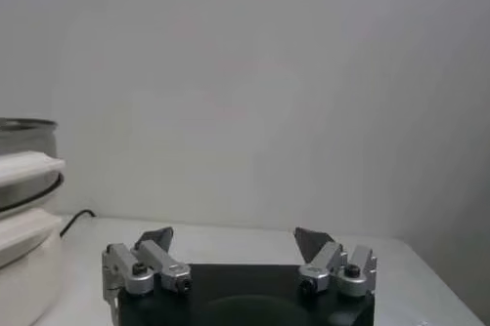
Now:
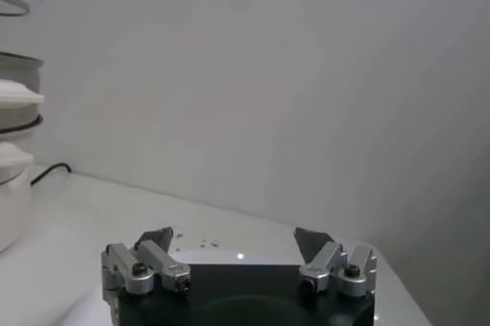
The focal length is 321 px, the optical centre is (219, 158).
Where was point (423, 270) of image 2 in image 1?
[462, 261]
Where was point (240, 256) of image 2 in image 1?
hidden
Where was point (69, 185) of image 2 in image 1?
[95, 230]
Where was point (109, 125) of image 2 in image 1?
[124, 166]
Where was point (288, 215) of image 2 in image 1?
[312, 225]
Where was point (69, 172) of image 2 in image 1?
[93, 217]
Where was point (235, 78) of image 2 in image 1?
[237, 101]
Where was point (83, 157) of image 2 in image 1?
[104, 200]
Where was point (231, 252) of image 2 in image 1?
hidden
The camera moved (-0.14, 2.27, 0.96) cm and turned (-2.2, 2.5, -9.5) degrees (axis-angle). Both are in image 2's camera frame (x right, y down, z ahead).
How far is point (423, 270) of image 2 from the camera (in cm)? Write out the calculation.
In image 1: (462, 261)
Lens distortion: small
Without the rotation = (462, 261) rotated by (2.2, -2.5, 9.5) degrees = (419, 280)
Disparity in y = 280 - 270 = 10 px
Pixels from centre = 280 - 158 = 122 px
Depth = (focal length * move down - pixels from centre * move ahead) / disparity = (321 * 2.27 - 122 * 0.96) / 10 = (728.67 - 117.12) / 10 = 611.55 / 10 = 61.2 cm
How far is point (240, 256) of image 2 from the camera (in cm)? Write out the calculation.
In image 1: hidden, so can't triangulate
Depth by eye ~ 46.5 cm
